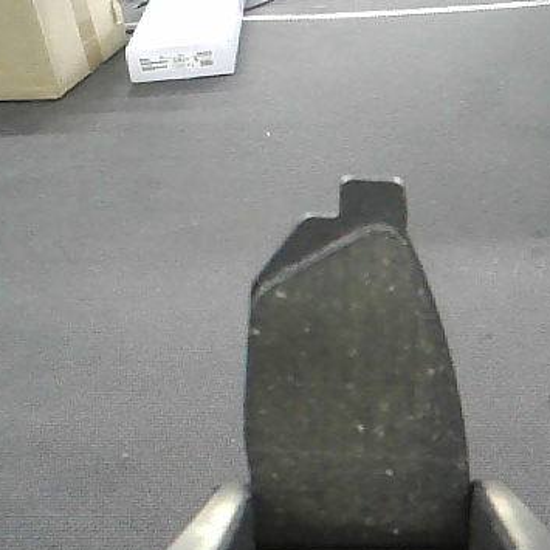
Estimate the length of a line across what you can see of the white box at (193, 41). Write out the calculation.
Actual size ≈ 14.3 cm
Edges: (130, 41), (237, 41)
Size in pixels = 237 - 130 = 107 px
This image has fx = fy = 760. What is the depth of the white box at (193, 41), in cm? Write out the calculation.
Distance = focal length * actual size / size in pixels = 760 * 14.3 / 107 = 101.6 cm
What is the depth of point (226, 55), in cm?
102.7
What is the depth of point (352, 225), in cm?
12.5
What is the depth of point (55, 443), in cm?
48.2
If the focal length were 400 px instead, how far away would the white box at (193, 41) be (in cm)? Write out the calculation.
Distance = focal length * actual size / size in pixels = 400 * 14.3 / 107 = 53.5 cm
